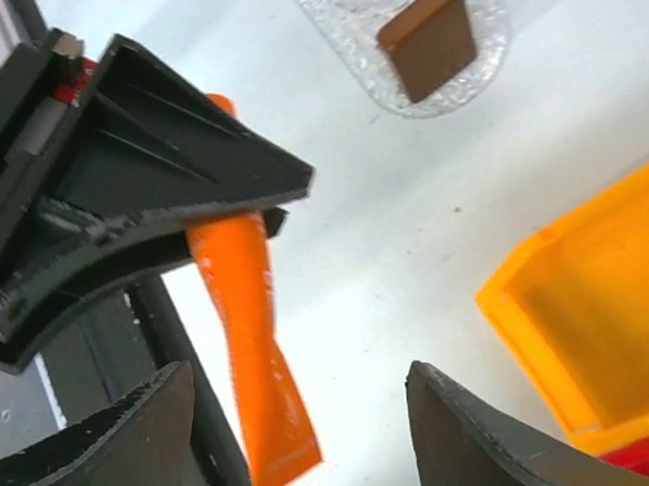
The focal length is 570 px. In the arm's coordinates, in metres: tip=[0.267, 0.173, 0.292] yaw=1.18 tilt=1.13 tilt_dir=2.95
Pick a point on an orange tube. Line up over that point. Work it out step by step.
Orange tube: at (228, 247)
Spot straight below the gripper: (458, 404)
Gap right in the image: about -0.039 m
Gap up in the image: about 0.049 m
Image right, in the arm's axes = (cos(yaw), sin(yaw)) = (cos(1.18), sin(1.18)) = (0.381, 0.925)
Image up, in the arm's axes = (-sin(yaw), cos(yaw)) = (-0.925, 0.381)
Move = gap right * image right + gap up * image up = -0.039 * (0.381, 0.925) + 0.049 * (-0.925, 0.381) = (-0.060, -0.017) m
Target = tip + move = (0.267, 0.173) + (-0.060, -0.017) = (0.207, 0.156) m
Length of the move = sqrt((-0.060)^2 + (-0.017)^2) = 0.062 m
Lined up already (within 0.02 m)? 0.062 >= 0.02, so no
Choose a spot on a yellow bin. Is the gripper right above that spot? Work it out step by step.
Yellow bin: at (625, 306)
Spot straight below the gripper: (458, 404)
Gap right in the image: about 0.111 m
Gap up in the image: about 0.060 m
Image right, in the arm's axes = (cos(yaw), sin(yaw)) = (cos(1.18), sin(1.18)) = (0.381, 0.925)
Image up, in the arm's axes = (-sin(yaw), cos(yaw)) = (-0.925, 0.381)
Move = gap right * image right + gap up * image up = 0.111 * (0.381, 0.925) + 0.060 * (-0.925, 0.381) = (-0.013, 0.126) m
Target = tip + move = (0.267, 0.173) + (-0.013, 0.126) = (0.254, 0.299) m
Length of the move = sqrt((-0.013)^2 + 0.126^2) = 0.127 m
Lined up (within 0.02 m)? 0.127 >= 0.02, so no
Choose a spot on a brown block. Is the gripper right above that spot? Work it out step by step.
Brown block: at (429, 44)
Spot straight below the gripper: (458, 404)
Gap right in the image: about 0.006 m, after correcting for the viewing angle (in raw pixels, the point is left of the landing spot)
Gap up in the image: about 0.239 m
Image right, in the arm's axes = (cos(yaw), sin(yaw)) = (cos(1.18), sin(1.18)) = (0.381, 0.925)
Image up, in the arm's axes = (-sin(yaw), cos(yaw)) = (-0.925, 0.381)
Move = gap right * image right + gap up * image up = 0.006 * (0.381, 0.925) + 0.239 * (-0.925, 0.381) = (-0.219, 0.097) m
Target = tip + move = (0.267, 0.173) + (-0.219, 0.097) = (0.048, 0.270) m
Length of the move = sqrt((-0.219)^2 + 0.097^2) = 0.240 m
Lined up (within 0.02 m)? 0.240 >= 0.02, so no
